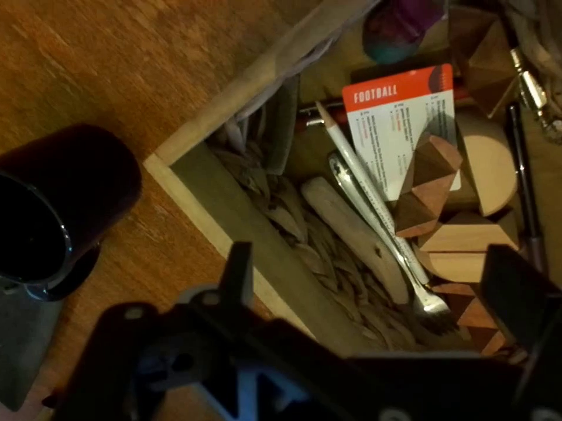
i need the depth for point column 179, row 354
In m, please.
Approximately 0.113 m.
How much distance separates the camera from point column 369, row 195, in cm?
Approximately 29.3 cm.
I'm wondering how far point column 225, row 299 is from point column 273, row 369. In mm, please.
Approximately 35 mm.
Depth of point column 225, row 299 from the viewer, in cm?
Approximately 11.6 cm.
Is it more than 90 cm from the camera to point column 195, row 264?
No.
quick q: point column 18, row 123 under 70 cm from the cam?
Yes.
